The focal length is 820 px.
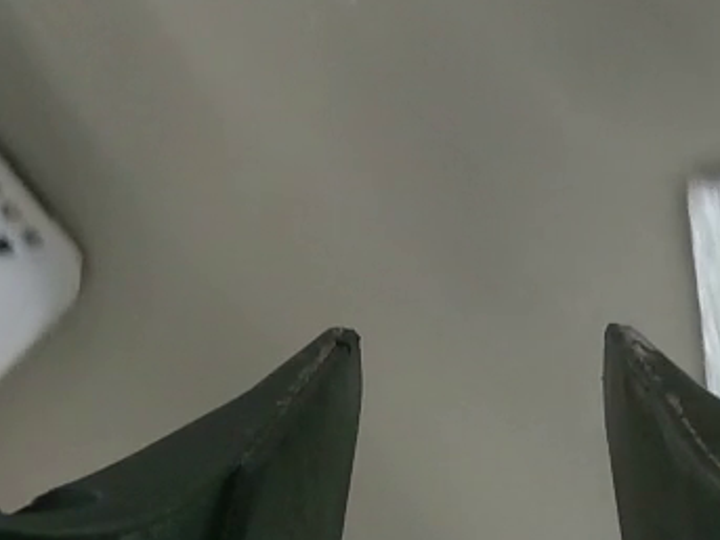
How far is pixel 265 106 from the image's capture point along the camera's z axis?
0.24 m

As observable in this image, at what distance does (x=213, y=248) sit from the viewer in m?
0.27

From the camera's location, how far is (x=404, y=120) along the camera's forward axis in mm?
225

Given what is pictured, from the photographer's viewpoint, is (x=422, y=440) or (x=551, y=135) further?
(x=422, y=440)

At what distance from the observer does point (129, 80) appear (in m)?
0.26

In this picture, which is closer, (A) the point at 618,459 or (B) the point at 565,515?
(A) the point at 618,459

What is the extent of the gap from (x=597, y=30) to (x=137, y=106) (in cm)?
14.5

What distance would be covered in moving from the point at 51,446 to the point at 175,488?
0.28 m

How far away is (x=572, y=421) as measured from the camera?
0.23m

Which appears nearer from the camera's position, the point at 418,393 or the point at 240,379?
the point at 418,393

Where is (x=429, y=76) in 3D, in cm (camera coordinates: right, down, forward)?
(1.9, -5.2, 21.7)

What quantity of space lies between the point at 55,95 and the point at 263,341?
0.10m

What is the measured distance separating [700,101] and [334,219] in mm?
110

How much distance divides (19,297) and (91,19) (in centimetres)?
8.7

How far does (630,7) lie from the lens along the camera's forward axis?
0.19 metres

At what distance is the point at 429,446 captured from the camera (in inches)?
10.28

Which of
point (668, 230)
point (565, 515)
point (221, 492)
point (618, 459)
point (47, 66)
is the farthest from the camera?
point (47, 66)

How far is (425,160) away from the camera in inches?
8.93

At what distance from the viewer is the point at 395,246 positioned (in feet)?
0.79

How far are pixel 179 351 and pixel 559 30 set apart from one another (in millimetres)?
171

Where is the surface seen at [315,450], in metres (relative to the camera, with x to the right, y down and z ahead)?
(-0.006, 0.025, 0.116)

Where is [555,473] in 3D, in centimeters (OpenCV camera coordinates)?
(5.9, 6.1, 24.3)

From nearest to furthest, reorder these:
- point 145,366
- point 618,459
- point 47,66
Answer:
point 618,459, point 47,66, point 145,366
